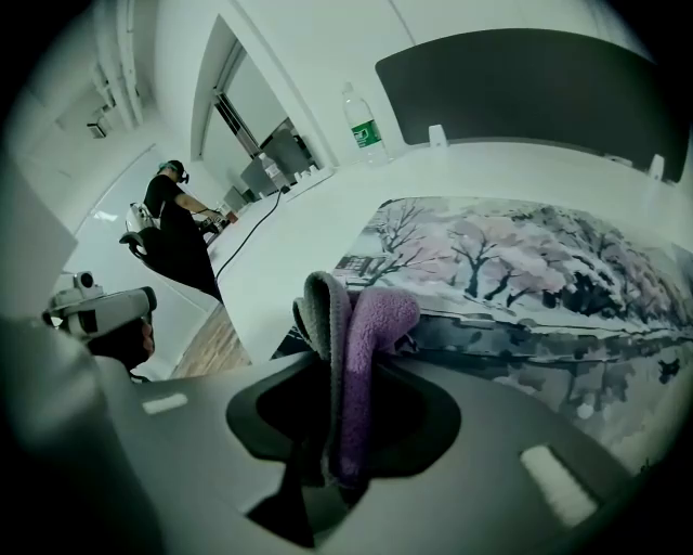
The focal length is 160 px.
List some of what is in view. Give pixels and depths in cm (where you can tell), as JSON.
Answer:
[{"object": "cloth", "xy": [354, 320], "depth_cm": 9.5}, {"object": "dark divider panel", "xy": [521, 77]}, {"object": "water bottle", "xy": [366, 128]}]

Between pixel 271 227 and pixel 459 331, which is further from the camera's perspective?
pixel 271 227

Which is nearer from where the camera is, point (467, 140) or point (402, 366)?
point (402, 366)

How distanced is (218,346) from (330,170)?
2.21 m

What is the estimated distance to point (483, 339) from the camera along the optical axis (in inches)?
3.38

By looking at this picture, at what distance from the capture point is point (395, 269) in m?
0.16

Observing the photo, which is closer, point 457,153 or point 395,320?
point 395,320

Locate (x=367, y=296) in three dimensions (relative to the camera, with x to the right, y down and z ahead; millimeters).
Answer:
(13, 15, 102)

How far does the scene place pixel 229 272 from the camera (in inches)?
15.86

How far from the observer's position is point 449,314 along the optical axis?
0.11 meters

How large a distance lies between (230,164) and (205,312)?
2245 mm

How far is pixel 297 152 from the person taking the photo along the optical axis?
0.60 metres

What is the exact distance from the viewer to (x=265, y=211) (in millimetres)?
680

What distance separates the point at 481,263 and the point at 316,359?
148mm

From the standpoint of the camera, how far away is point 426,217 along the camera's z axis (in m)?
0.19

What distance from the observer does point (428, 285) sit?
13.1 centimetres

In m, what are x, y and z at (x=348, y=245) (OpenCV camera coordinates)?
(0.002, -0.036, 0.219)

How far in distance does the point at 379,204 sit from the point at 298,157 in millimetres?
598
